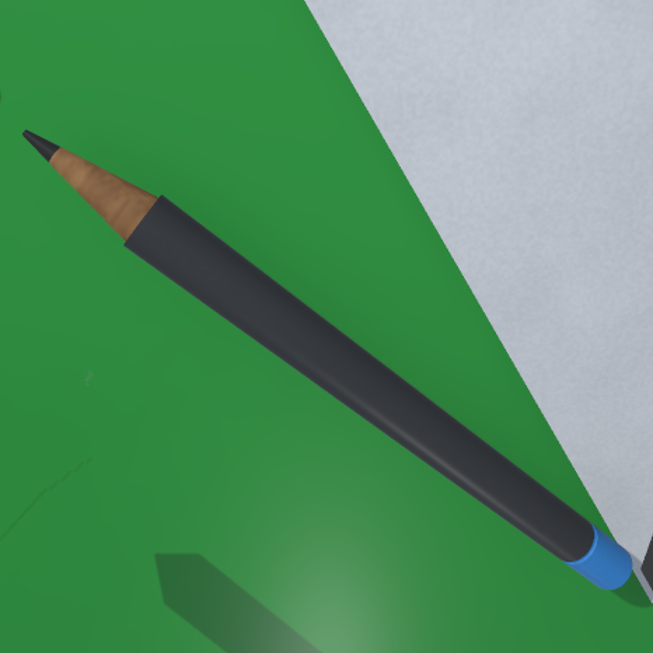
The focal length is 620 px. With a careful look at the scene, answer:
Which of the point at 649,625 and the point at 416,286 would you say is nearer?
the point at 416,286

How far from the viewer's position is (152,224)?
8.5cm

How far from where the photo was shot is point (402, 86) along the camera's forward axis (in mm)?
85

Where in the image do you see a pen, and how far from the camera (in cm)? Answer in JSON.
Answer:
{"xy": [337, 363], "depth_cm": 9.5}

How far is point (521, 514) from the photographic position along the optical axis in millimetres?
110

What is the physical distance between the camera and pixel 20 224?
0.096m

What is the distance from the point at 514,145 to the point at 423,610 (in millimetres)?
102

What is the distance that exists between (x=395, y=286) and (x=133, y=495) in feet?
0.219

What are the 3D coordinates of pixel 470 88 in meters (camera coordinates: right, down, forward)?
(0.020, -0.033, 0.085)

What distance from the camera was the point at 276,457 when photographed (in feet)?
0.384

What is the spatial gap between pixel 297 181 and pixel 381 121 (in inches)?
0.59

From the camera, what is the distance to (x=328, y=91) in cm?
8.7

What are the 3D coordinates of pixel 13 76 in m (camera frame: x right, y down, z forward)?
(-0.043, -0.035, 0.086)

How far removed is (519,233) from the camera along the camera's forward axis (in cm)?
9.5

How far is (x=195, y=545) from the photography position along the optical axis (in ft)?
0.420

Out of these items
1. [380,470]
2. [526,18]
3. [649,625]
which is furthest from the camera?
[649,625]

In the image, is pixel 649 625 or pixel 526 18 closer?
pixel 526 18
